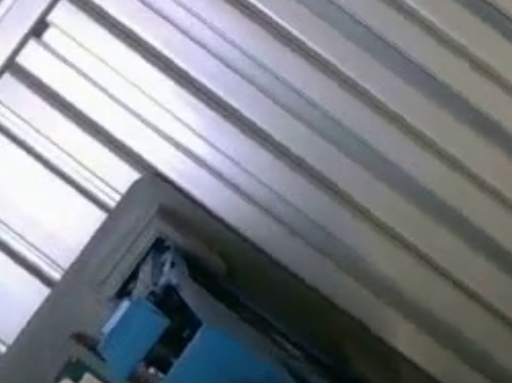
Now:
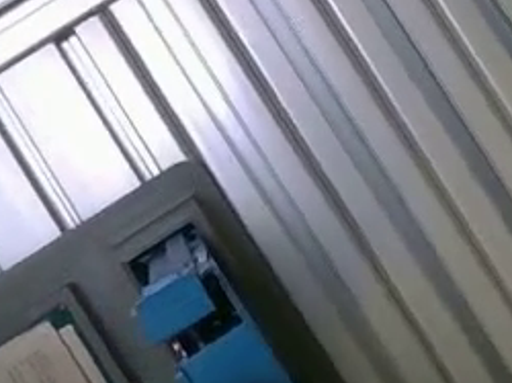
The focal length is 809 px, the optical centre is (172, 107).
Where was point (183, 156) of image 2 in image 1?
[137, 175]
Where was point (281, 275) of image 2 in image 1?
[272, 250]
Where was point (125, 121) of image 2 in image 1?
[72, 161]
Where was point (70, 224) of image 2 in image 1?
[56, 277]
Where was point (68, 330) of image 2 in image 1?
[88, 379]
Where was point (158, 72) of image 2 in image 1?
[86, 104]
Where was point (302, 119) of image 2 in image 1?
[236, 97]
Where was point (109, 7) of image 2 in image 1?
[16, 59]
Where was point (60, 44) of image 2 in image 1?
out of view
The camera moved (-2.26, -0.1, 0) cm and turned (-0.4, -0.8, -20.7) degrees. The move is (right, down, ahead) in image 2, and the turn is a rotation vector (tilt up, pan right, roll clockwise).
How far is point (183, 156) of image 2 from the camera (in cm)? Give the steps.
In image 1: (137, 175)
Lens distortion: small
With the camera's turn undone = (137, 175) rotated by (0.4, 0.8, 20.7) degrees = (127, 155)
Disparity in x = 127 - 183 = -56 px
Pixels from centre = 127 - 172 = -45 px
Depth = (focal length × move right - pixels from centre × move ahead) / disparity = (809 × (-2.26) - (-45) × 0) / (-56) = (-1828.34 - 0) / (-56) = -1828.34 / (-56) = 32.6 cm
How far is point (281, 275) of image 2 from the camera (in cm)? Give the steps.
In image 1: (272, 250)
Lens distortion: small
With the camera's turn undone = (272, 250) rotated by (0.4, 0.8, 20.7) degrees = (227, 273)
Disparity in x = 227 - 281 = -54 px
Pixels from centre = 227 - 172 = 55 px
Depth = (focal length × move right - pixels from centre × move ahead) / disparity = (809 × (-2.26) - 55 × 0) / (-54) = (-1828.34 - 0) / (-54) = -1828.34 / (-54) = 33.9 cm
